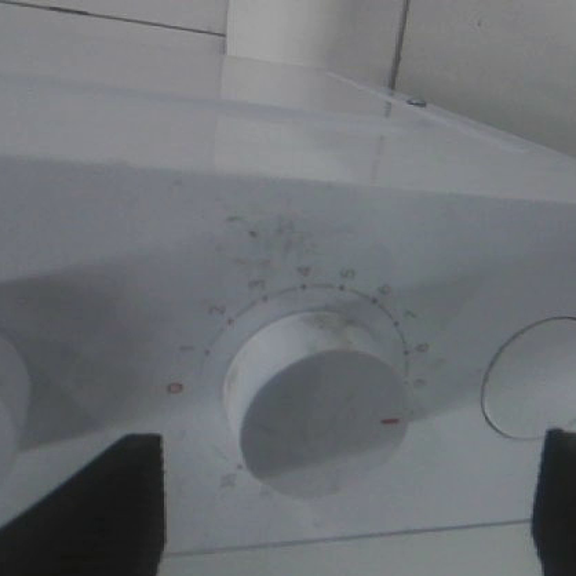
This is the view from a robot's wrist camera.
Q: Give me the depth of the knob at <314, 393>. No need to be exact. Tell me briefly.
A: The depth is 6 inches.
Q: Planning a pinch grasp: is the knob at <314, 393> narrower than the 0.65 inches finger gap? Yes or no?
A: No
